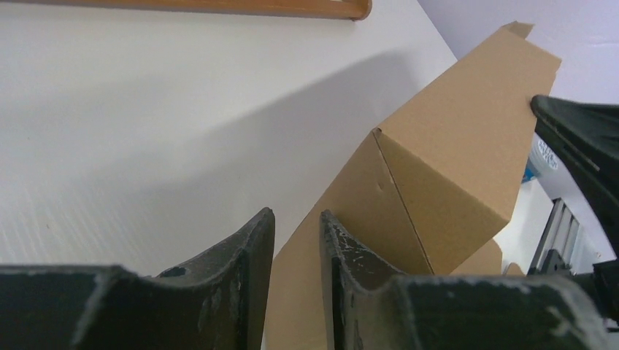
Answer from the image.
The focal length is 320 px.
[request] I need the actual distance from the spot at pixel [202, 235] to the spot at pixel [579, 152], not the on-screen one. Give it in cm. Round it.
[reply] About 26 cm.
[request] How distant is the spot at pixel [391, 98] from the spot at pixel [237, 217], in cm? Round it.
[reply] About 31 cm.
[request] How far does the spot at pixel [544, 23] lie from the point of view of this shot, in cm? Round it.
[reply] About 59 cm.
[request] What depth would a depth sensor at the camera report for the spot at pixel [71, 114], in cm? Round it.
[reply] About 23 cm.
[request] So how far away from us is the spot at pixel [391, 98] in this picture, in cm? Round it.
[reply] About 46 cm.
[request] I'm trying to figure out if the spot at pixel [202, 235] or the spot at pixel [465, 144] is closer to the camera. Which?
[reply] The spot at pixel [465, 144].
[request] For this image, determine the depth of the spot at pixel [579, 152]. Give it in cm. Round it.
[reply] About 18 cm.
